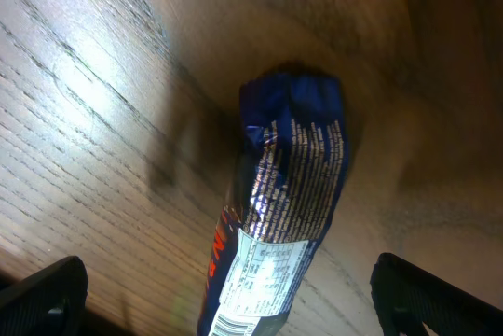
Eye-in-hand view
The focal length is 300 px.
Q1. In a Cartesian frame with y pointing up over the image, would subtracting the y of the blue wrapped snack bar from the y of the bright glare give a positive or negative number?
A1. positive

Q2. Which way, right or left, would the blue wrapped snack bar travel in the picture if someone kicked it straight at the bright glare?
A2. left

Q3. Switching this landscape shot to portrait by rotating it 90 degrees to the right, is the bright glare above or below the blue wrapped snack bar?
A3. above

